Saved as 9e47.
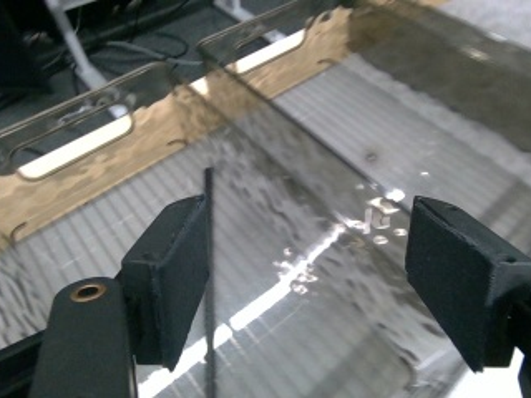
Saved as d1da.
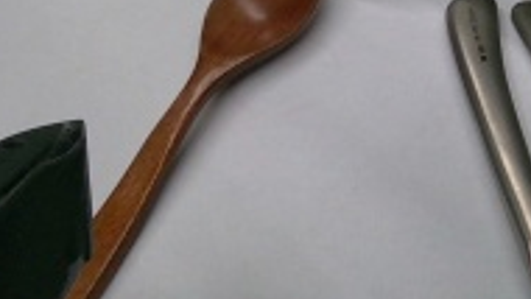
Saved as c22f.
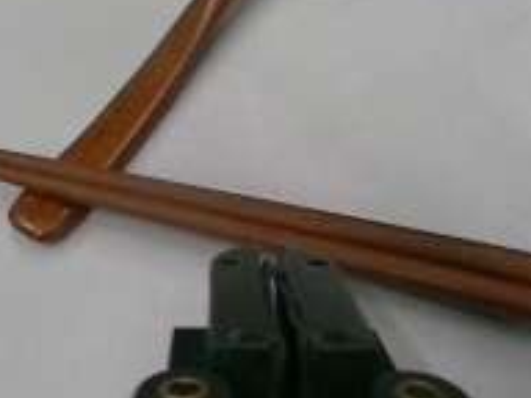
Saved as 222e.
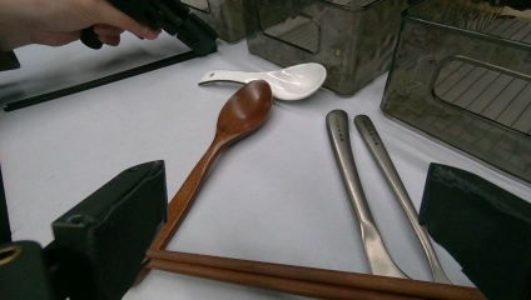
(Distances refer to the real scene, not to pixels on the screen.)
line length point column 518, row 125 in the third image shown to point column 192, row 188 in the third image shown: 8.1 cm.
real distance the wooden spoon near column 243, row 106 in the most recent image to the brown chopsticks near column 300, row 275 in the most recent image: 13.7 cm.
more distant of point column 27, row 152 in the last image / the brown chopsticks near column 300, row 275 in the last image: Point column 27, row 152 in the last image.
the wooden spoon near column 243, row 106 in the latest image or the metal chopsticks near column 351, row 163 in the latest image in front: The metal chopsticks.
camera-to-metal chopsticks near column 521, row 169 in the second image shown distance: 16.2 cm.
